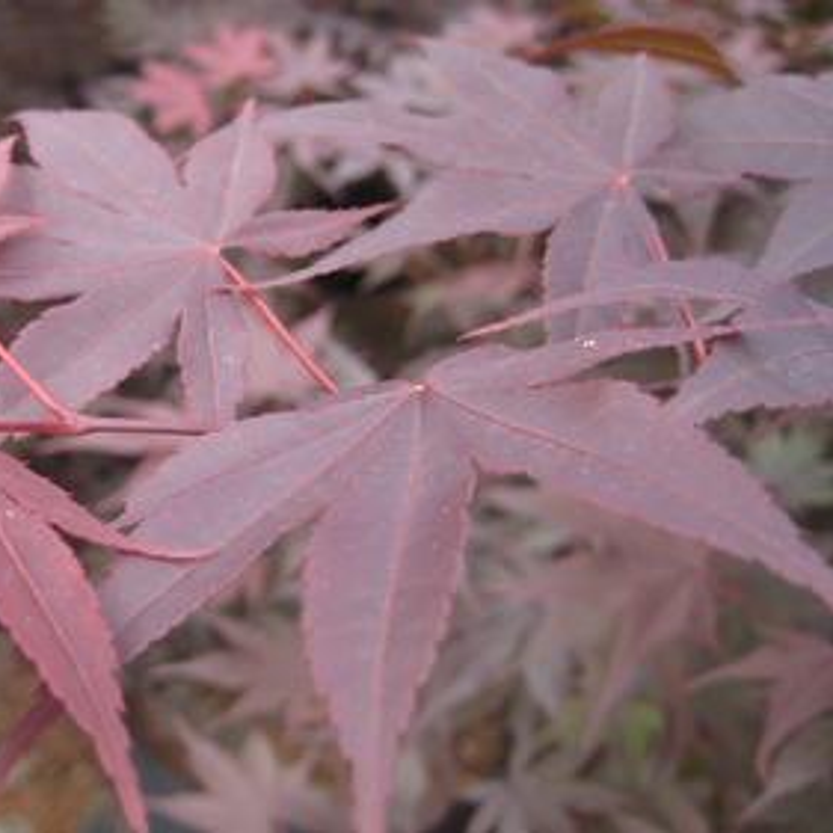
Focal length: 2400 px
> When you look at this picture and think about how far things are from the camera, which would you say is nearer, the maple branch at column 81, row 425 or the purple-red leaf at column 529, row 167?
The maple branch is the nearer one.
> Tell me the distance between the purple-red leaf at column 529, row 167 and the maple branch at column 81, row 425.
It comes to 0.100 meters.
